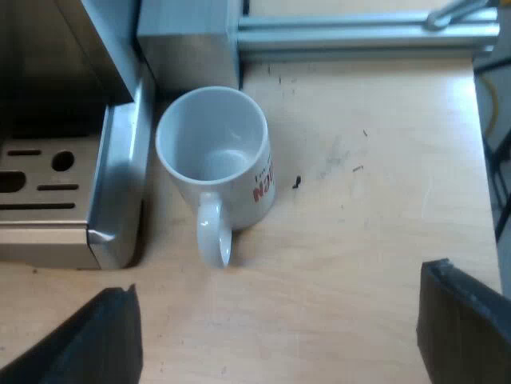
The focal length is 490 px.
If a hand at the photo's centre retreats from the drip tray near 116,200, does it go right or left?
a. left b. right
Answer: b
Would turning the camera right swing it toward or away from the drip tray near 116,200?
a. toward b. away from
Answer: b
